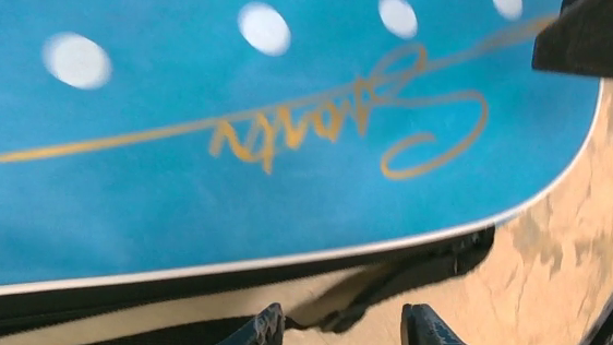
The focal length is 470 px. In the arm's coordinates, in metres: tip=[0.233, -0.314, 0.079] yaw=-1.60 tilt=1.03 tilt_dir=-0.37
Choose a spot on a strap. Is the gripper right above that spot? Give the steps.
Strap: at (367, 297)
Spot straight below the gripper: (310, 310)
Offset right in the picture ~ 0.036 m
Offset up in the picture ~ 0.004 m
Picture right, in the arm's axes = (cos(yaw), sin(yaw)) = (cos(-1.60), sin(-1.60)) = (-0.029, -1.000)
Picture up, in the arm's axes = (-sin(yaw), cos(yaw)) = (1.000, -0.029)
Move = offset right * picture right + offset up * picture up = 0.036 * (-0.029, -1.000) + 0.004 * (1.000, -0.029) = (0.003, -0.036) m
New position = tip + move = (0.233, -0.314) + (0.003, -0.036) = (0.236, -0.350) m
Length of the move = sqrt(0.003**2 + (-0.036)**2) = 0.036 m
Lined up (within 0.02 m)? 0.036 >= 0.02, so no
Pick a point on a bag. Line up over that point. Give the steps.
Bag: at (236, 166)
Spot straight below the gripper: (310, 310)
Offset right in the picture ~ -0.032 m
Offset up in the picture ~ 0.051 m
Picture right, in the arm's axes = (cos(yaw), sin(yaw)) = (cos(-1.60), sin(-1.60)) = (-0.029, -1.000)
Picture up, in the arm's axes = (-sin(yaw), cos(yaw)) = (1.000, -0.029)
Move = offset right * picture right + offset up * picture up = -0.032 * (-0.029, -1.000) + 0.051 * (1.000, -0.029) = (0.052, 0.031) m
New position = tip + move = (0.233, -0.314) + (0.052, 0.031) = (0.285, -0.283) m
Length of the move = sqrt(0.052**2 + 0.031**2) = 0.061 m
Lined up before moving (within 0.02 m)? 0.061 >= 0.02, so no
